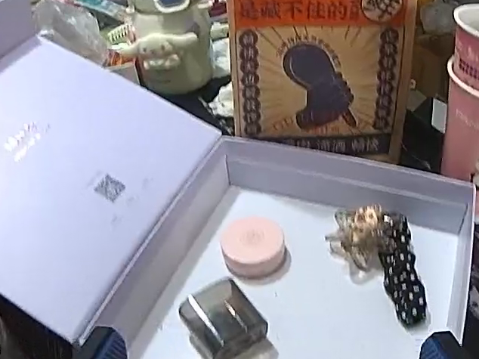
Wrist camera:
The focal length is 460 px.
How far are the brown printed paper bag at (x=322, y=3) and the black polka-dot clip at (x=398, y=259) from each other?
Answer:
20.0 cm
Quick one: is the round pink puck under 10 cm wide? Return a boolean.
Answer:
true
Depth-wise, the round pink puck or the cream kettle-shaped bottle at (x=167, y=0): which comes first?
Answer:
the round pink puck
